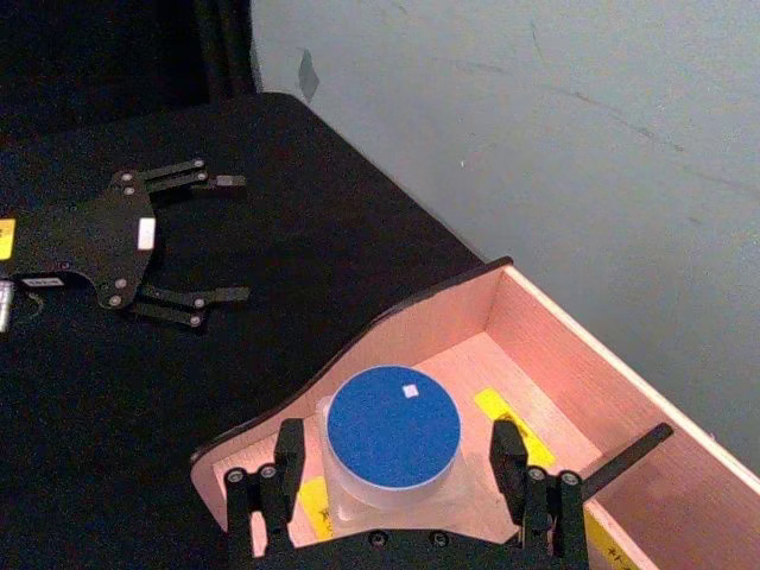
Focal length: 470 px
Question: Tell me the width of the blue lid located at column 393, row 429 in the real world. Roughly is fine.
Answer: 0.05 m.

